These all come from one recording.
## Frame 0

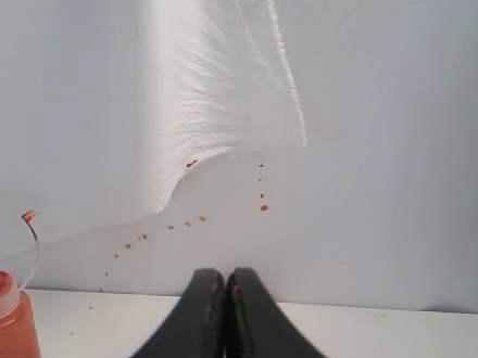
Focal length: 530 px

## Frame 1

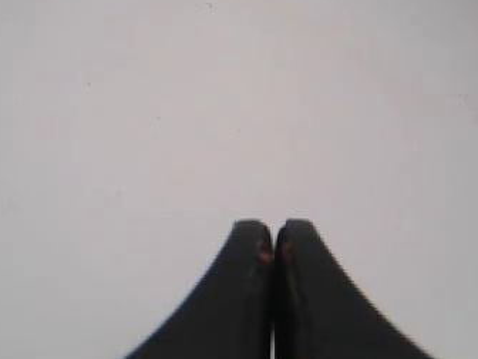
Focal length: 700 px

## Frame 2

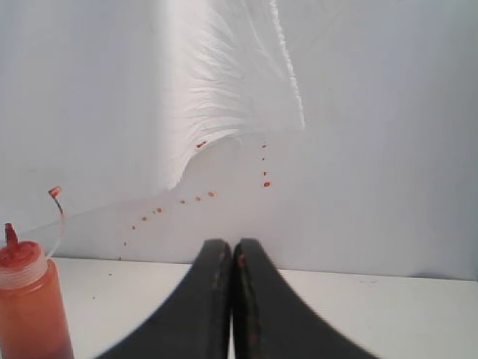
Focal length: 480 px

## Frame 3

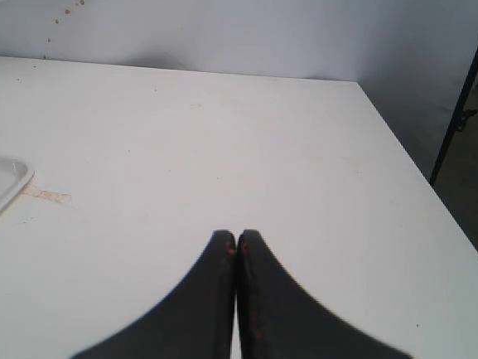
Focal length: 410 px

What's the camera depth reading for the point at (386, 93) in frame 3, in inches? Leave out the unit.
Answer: 28.2
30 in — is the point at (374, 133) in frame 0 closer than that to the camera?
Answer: Yes.
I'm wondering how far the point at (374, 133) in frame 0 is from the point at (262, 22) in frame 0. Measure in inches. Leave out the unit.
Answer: 7.2
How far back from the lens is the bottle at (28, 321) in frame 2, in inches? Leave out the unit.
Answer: 18.9
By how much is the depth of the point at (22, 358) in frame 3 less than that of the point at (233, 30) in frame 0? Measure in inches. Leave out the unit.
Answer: 10.5
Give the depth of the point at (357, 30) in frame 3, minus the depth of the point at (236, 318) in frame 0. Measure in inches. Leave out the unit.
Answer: 22.2
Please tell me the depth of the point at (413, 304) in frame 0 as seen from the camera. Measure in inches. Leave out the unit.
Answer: 27.8
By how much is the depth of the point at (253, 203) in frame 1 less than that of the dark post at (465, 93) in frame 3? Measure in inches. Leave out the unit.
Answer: 11.4
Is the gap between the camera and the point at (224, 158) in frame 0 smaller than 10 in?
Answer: No.
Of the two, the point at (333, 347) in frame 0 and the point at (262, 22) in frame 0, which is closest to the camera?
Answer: point at (262, 22) in frame 0
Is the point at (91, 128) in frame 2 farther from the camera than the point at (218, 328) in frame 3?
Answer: Yes.
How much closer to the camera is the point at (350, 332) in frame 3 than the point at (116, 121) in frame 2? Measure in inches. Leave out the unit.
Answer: 21.4
